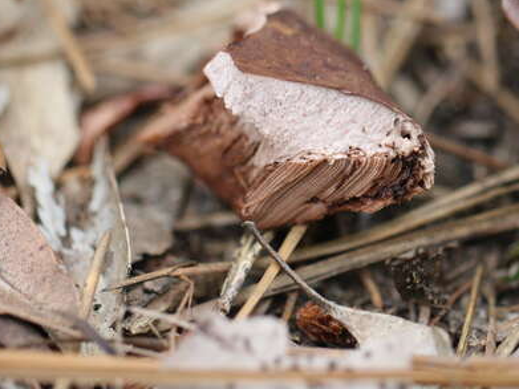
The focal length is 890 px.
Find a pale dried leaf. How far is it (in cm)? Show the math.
Location: (116, 250)
Endpoints: (105, 141), (110, 337)
Size in the image = √((110 - 105)² + (337 - 141)²) = 196 px
Actual size ≈ 3.9 cm
Depth = focal length · actual size / size in the image = 890 · 3.9 / 196 = 17.7 cm
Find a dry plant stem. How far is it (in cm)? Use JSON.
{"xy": [420, 239], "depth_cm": 18.3}
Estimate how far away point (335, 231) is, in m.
0.190
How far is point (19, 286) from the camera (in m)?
0.160
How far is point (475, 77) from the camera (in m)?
0.241
